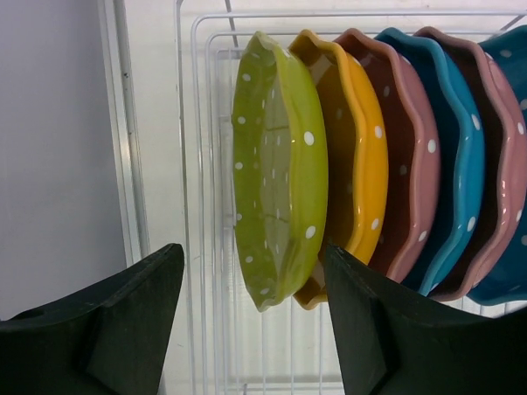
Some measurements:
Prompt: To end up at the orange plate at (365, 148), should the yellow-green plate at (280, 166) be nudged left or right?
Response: right

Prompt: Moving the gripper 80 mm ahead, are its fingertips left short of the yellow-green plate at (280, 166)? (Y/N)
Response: N.

